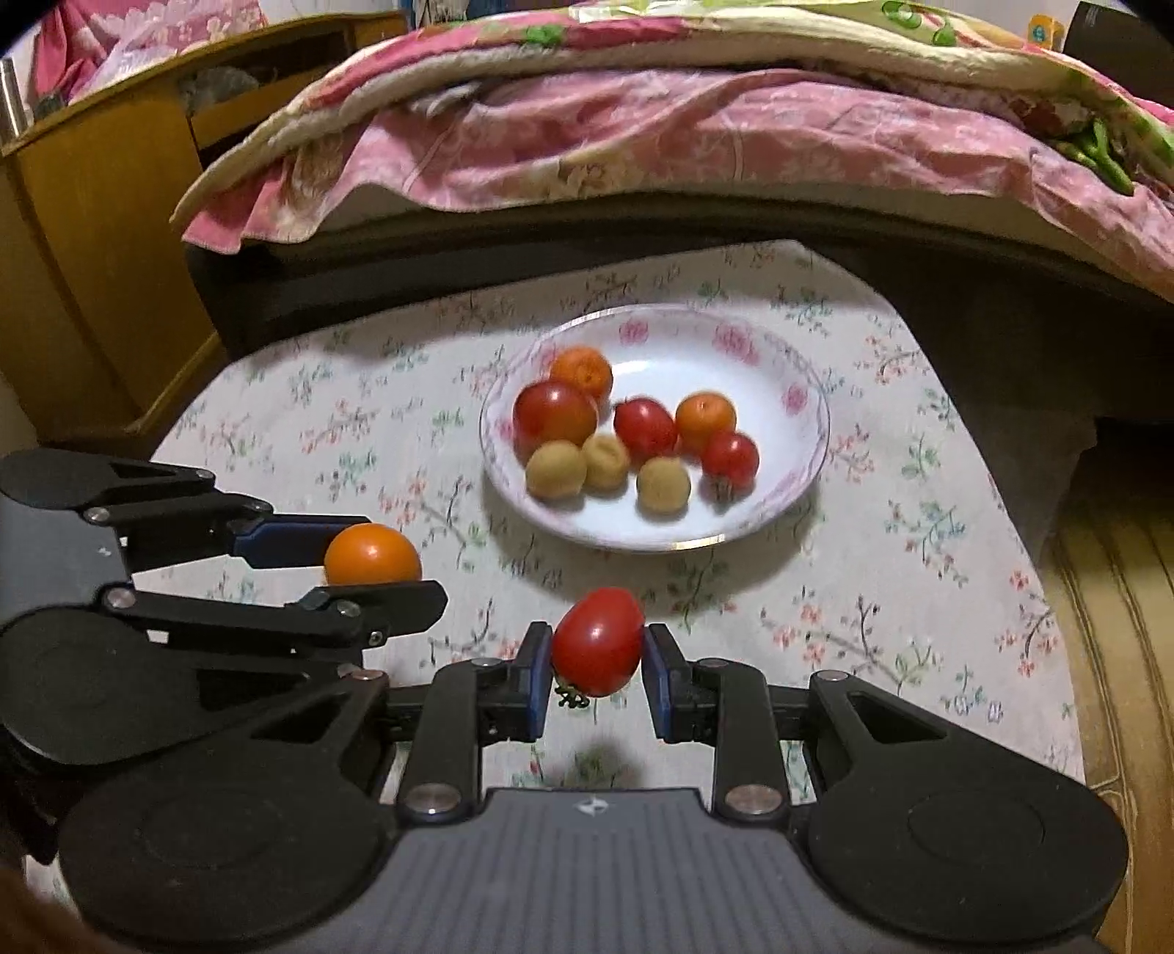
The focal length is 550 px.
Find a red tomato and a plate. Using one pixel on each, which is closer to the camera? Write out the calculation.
Red tomato: at (599, 641), depth ≈ 13.7 cm
Plate: at (788, 494), depth ≈ 23.5 cm
Depths: 13.7 < 23.5
Closer: red tomato
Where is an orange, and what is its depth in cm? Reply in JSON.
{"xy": [373, 555], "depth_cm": 16.6}
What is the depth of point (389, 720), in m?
0.084
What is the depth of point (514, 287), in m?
0.397
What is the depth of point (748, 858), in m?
0.047
